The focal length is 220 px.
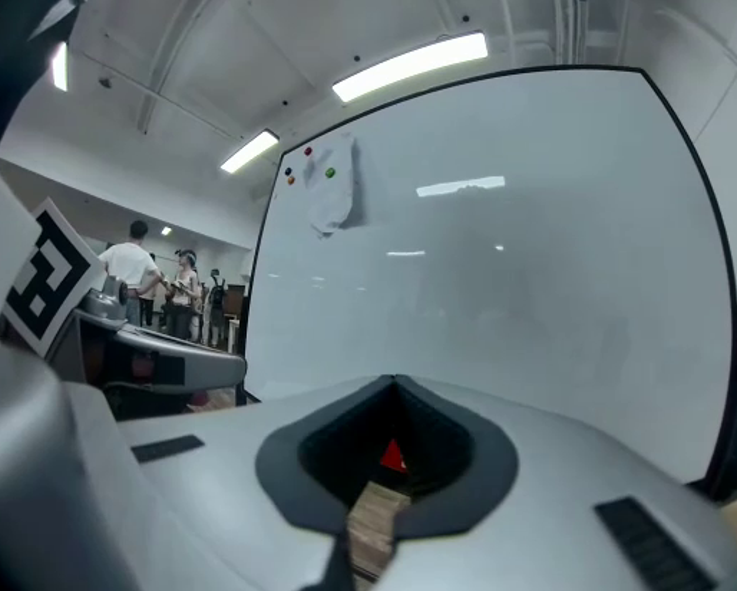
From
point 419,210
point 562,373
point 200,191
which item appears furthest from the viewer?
point 200,191

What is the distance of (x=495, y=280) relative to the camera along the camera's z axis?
12.19 inches

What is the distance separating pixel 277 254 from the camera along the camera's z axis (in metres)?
0.641

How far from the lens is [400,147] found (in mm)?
437

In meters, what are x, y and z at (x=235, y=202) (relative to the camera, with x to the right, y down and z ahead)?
(-2.425, -1.590, 3.418)

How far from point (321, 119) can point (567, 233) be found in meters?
2.787

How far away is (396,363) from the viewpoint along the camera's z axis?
39.1 cm

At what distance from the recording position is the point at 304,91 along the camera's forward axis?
1716 millimetres

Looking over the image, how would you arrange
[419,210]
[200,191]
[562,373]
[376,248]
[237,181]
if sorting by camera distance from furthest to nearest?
[237,181] → [200,191] → [376,248] → [419,210] → [562,373]

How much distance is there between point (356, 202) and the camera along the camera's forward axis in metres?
0.490

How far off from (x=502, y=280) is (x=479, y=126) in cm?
33.0

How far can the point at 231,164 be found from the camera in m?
2.343

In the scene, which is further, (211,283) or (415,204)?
(211,283)

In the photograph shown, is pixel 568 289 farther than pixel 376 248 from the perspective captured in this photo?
No

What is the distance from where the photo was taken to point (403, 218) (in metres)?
0.414

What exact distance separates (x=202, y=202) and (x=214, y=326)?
219.1 cm

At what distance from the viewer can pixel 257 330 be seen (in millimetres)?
657

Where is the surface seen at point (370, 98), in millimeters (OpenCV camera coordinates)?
(-28, -1991, 1691)

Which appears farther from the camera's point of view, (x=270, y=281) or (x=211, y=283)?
(x=211, y=283)

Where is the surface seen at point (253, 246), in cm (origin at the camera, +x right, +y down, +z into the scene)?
(-218.2, -88.2, 380.7)

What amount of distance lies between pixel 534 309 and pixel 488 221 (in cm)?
16.3

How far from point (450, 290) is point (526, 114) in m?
0.402

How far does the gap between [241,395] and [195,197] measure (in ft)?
12.328
